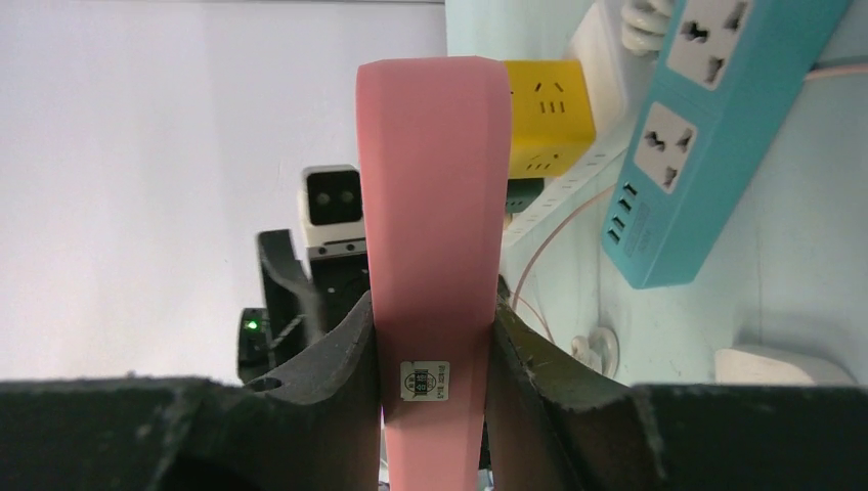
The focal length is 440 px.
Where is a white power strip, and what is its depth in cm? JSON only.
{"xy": [619, 72], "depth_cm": 24.5}
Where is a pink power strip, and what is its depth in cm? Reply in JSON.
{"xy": [432, 101], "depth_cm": 8.7}
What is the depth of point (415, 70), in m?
0.087
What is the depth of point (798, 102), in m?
0.175
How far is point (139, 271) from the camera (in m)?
0.841
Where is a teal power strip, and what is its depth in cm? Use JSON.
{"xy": [742, 48], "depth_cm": 16.1}
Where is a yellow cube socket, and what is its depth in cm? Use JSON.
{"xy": [553, 122], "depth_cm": 26.6}
